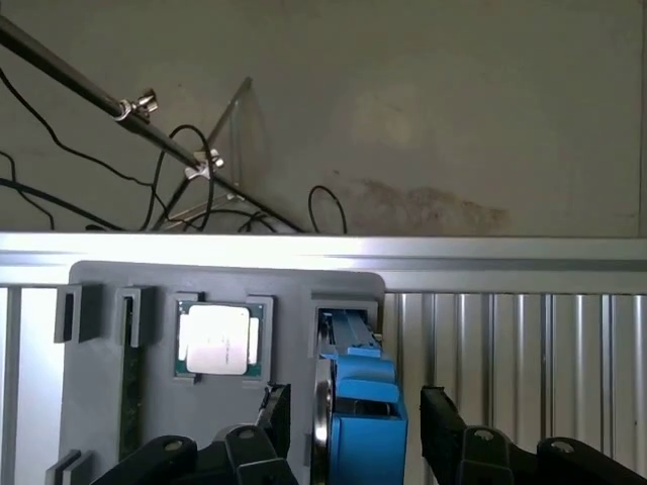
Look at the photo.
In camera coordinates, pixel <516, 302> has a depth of 26.7cm.
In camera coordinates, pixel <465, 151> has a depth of 110.8cm.
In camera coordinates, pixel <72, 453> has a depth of 25.0cm.
